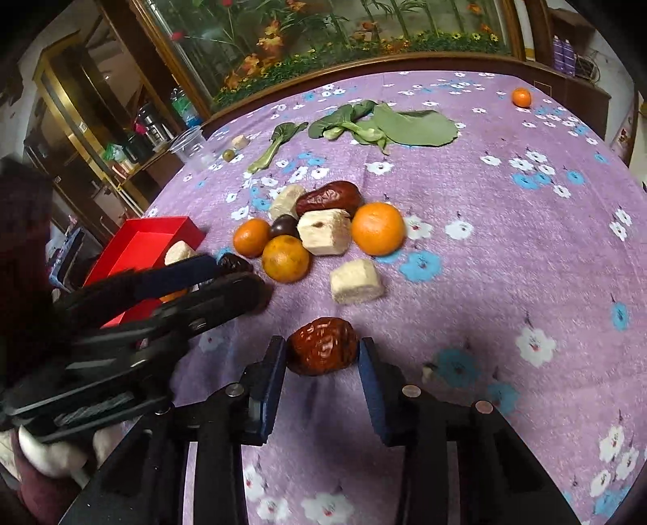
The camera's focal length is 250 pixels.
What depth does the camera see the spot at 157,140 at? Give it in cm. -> Around 131.0 centimetres.
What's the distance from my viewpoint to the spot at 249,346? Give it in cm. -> Maybe 15.7 centimetres.
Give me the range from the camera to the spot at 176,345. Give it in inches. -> The depth is 3.0 inches.
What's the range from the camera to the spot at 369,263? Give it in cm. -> I'd estimate 13.2 centimetres.
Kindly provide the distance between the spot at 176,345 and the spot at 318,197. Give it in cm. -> About 14.1 centimetres.
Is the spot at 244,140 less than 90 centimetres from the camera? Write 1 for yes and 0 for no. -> 1
